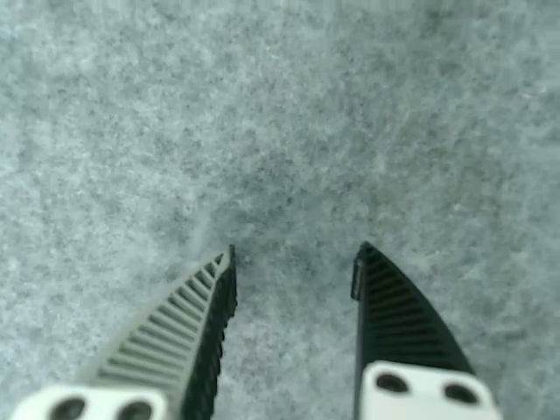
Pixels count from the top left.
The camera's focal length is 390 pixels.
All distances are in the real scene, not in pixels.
**Question:** I want to know how far pixel <304, 161> is from pixel <269, 257>.
**Answer:** 0.030m

**Question:** Compute the norm of the vector from pixel <145, 188> to pixel <52, 300>.
**Answer:** 0.046m

**Question:** Next, the distance between pixel <444, 23> and pixel <295, 229>.
**Answer:** 0.067m

